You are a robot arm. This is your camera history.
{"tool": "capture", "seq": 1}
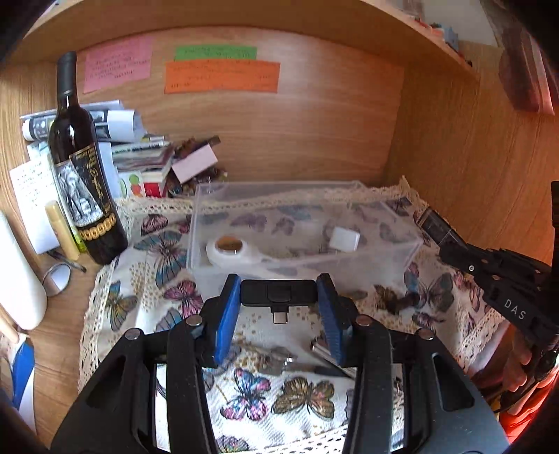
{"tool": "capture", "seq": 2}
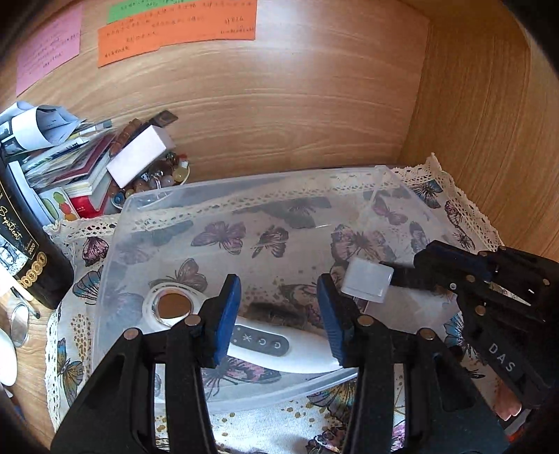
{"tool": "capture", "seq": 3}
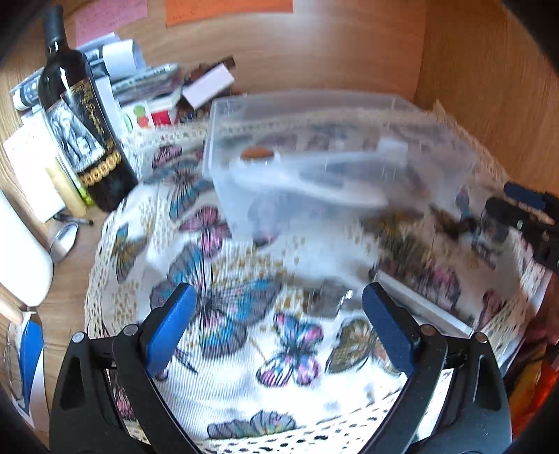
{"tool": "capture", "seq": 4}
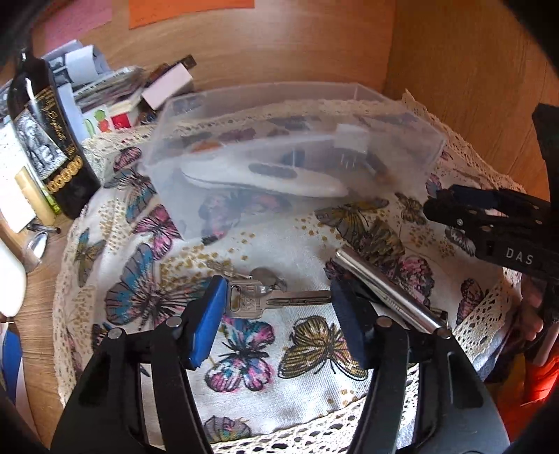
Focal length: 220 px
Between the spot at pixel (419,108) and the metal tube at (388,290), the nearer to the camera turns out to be the metal tube at (388,290).
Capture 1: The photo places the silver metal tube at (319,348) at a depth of 17.6 cm.
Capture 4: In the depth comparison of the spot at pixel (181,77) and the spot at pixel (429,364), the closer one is the spot at pixel (429,364).
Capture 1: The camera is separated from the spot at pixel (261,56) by 29.7 cm.
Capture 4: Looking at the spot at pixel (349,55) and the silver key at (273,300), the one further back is the spot at pixel (349,55).
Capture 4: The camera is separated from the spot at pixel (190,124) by 24.9 cm.
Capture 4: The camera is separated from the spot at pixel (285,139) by 11.7 cm.
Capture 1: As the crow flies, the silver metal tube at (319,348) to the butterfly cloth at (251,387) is 7.3 cm.
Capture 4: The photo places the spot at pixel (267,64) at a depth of 30.7 cm.
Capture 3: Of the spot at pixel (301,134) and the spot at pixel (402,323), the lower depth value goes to the spot at pixel (402,323).
